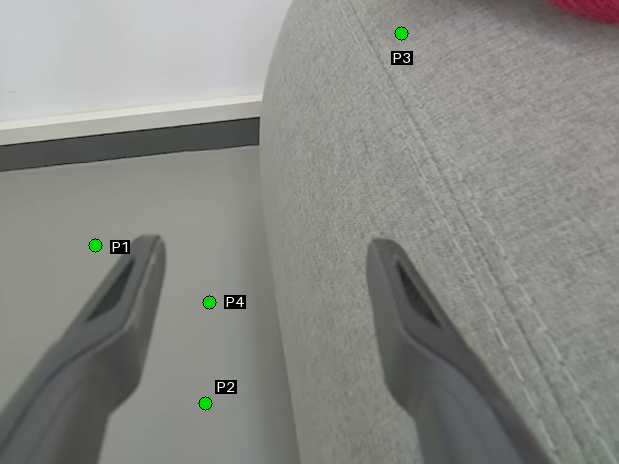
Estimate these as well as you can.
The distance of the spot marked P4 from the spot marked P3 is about 366 mm.
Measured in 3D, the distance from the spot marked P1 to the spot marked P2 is 222 mm.
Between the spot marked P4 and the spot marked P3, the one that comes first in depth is the spot marked P3.
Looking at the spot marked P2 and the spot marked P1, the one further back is the spot marked P1.
